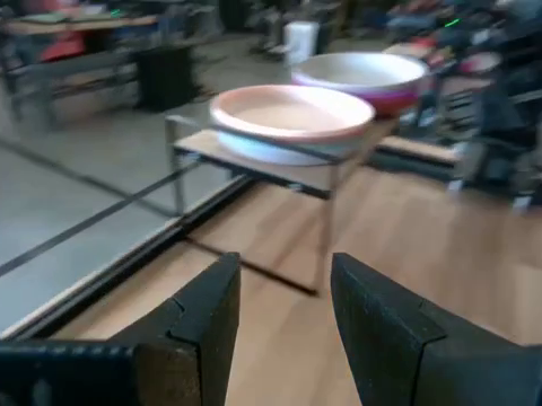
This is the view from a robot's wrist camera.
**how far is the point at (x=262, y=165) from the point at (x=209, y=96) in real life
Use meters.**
4.127 m

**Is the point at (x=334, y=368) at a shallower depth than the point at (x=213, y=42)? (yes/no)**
Yes

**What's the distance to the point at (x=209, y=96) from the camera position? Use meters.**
4.265 m

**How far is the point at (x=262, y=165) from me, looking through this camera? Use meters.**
0.385 m

